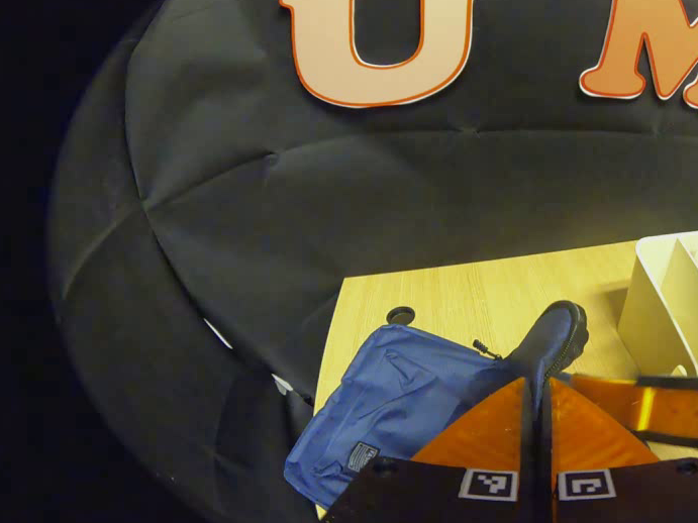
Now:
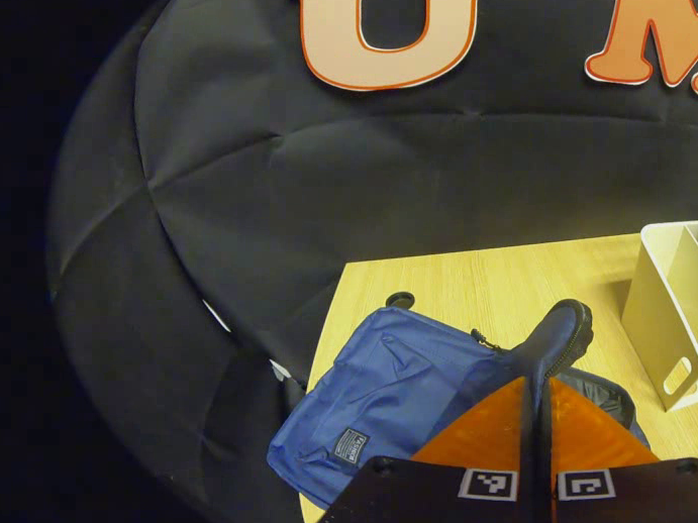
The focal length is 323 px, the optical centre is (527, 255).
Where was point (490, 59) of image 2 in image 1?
[485, 74]
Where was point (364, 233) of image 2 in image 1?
[362, 249]
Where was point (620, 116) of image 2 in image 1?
[613, 129]
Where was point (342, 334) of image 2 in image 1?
[346, 351]
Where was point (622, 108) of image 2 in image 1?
[615, 122]
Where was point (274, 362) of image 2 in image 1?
[276, 377]
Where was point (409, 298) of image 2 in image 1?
[409, 312]
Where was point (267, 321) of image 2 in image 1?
[268, 337]
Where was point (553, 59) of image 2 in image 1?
[547, 74]
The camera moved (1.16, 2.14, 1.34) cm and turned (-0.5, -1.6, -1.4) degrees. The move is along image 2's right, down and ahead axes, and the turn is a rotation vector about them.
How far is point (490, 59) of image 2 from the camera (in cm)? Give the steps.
Same point in image 1: (485, 74)
Lens distortion: too large to triangulate
Depth by eye ≈ 39.5 cm
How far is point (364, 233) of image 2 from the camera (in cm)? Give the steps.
Same point in image 1: (362, 249)
Lens distortion: too large to triangulate
Depth by eye ≈ 61.5 cm
